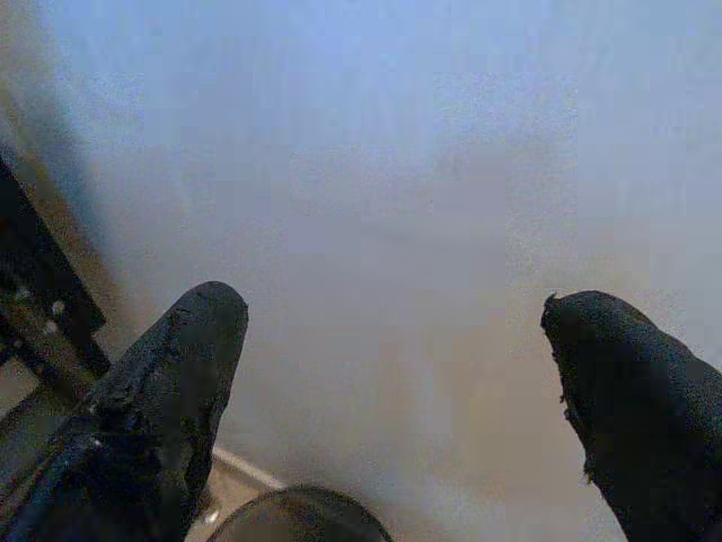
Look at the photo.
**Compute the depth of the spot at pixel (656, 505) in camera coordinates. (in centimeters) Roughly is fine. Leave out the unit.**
7

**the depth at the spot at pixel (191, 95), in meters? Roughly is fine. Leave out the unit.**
0.26

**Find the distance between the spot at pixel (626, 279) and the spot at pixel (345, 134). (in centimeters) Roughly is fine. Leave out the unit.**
15

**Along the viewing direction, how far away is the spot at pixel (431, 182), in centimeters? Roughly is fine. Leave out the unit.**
23

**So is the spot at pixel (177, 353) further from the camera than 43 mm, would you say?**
Yes.

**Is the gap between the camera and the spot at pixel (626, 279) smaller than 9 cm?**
No.

